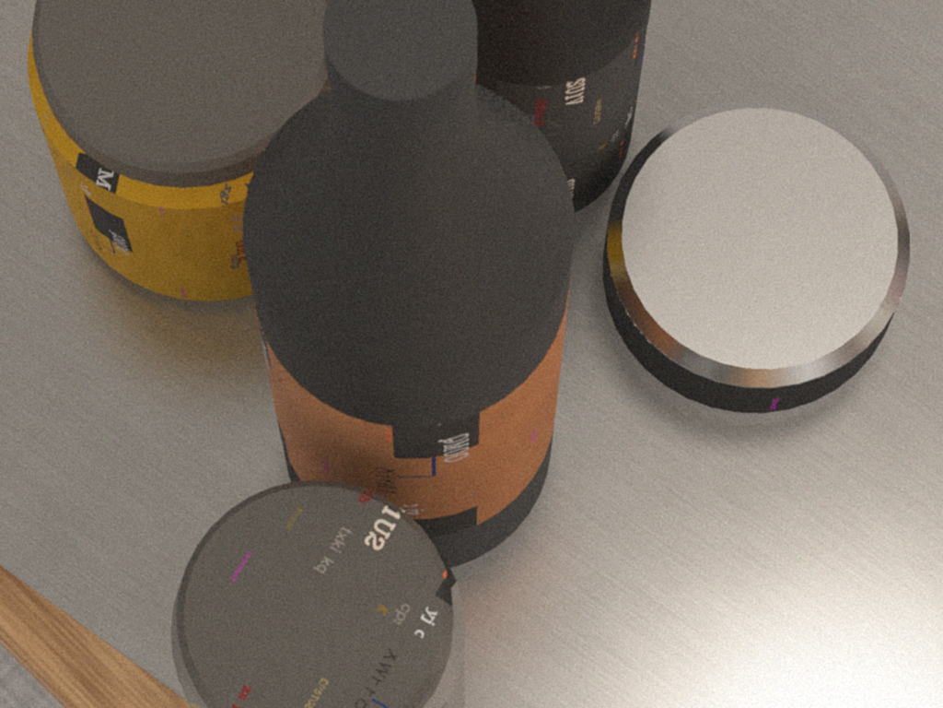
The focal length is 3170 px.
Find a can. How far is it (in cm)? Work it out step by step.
Location: (754, 256)
Opposite edges: (698, 403), (808, 110)
Size in pixels = √((808 - 698)² + (403 - 110)²) = 313 px
Physical size ≈ 8.8 cm
Distance from the camera = focal length · physical size / size in pixels = 3170 · 8.8 / 313 = 89.1 cm
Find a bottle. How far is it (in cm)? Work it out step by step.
Location: (413, 277)
Opposite edges: (250, 283), (569, 283)
Size in pixels = 569 - 250 = 319 px
Physical size ≈ 7.2 cm
Distance from the camera = focal length · physical size / size in pixels = 3170 · 7.2 / 319 = 71.5 cm
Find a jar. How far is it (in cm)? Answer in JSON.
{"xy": [169, 124], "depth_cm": 81.8}
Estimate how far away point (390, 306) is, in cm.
69.3
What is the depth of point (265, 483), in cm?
89.8
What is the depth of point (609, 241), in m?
0.886
